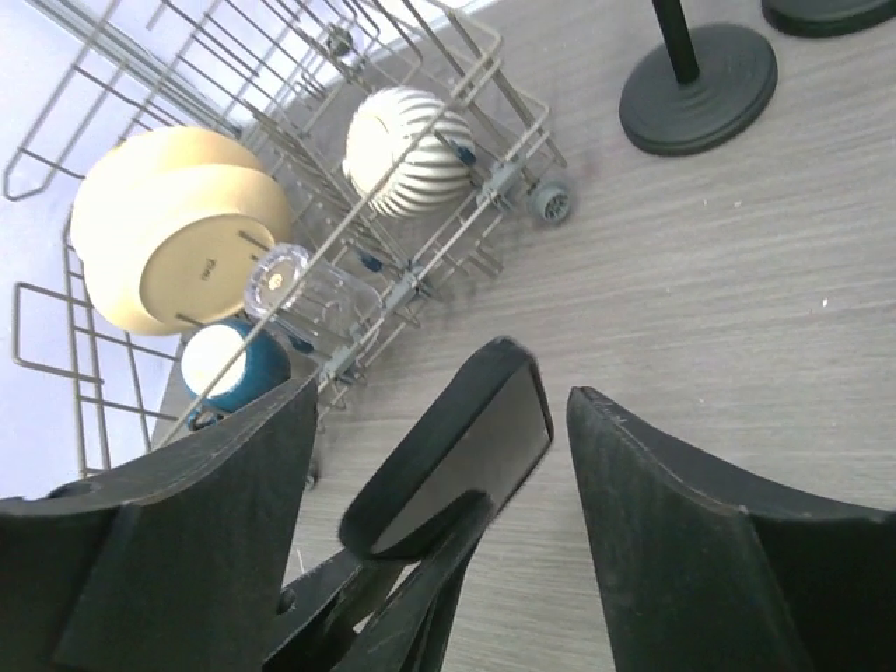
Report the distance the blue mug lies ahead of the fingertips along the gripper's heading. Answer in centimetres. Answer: 19.1 centimeters
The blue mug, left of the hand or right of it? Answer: Left
